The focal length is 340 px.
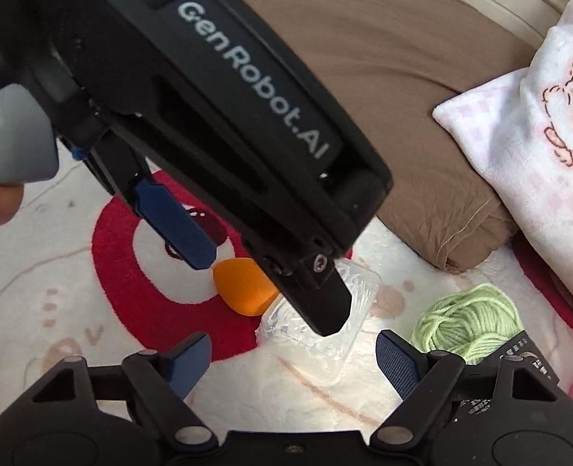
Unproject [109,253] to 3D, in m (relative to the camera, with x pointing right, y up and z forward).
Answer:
(-0.146, -0.015, 0.253)

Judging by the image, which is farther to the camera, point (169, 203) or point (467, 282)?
point (467, 282)

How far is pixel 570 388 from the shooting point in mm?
192

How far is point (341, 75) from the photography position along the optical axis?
1.245 ft

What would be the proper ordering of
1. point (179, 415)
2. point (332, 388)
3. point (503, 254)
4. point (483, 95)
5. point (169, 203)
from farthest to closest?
point (503, 254) > point (483, 95) > point (332, 388) > point (169, 203) > point (179, 415)

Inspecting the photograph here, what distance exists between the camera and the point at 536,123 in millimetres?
232

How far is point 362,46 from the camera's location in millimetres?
373

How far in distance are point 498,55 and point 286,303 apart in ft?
1.201

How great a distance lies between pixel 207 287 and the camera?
0.247 metres

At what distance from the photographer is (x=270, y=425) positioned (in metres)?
0.174

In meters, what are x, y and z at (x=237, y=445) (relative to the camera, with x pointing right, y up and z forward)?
(-0.009, -0.038, 0.053)

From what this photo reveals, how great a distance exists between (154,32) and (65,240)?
0.282 m

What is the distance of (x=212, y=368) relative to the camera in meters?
0.197

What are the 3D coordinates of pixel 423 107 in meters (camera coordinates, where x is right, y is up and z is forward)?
(0.142, 0.134, 0.320)

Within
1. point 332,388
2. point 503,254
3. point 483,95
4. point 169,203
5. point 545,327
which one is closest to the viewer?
point 169,203

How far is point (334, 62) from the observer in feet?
1.277

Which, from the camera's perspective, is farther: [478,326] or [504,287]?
[504,287]

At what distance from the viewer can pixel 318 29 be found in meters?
0.412

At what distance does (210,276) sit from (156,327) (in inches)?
2.34

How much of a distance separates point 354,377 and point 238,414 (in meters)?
0.079

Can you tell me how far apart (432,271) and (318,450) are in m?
0.268

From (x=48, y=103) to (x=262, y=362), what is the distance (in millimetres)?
189
